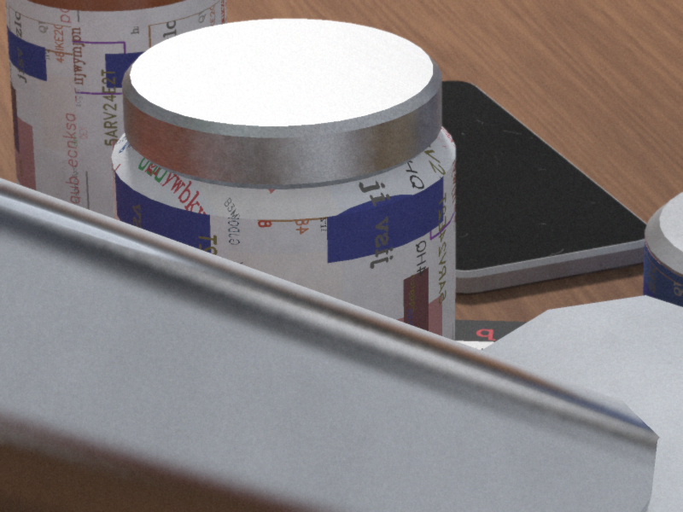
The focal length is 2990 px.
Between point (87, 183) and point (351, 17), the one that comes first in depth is point (87, 183).
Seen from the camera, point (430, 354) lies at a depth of 20 in.
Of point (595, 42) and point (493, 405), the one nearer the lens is point (493, 405).
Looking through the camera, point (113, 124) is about 32 in away.
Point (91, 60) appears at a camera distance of 32 in.
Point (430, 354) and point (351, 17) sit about 25 in from each other.
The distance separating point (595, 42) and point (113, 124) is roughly 13 in.
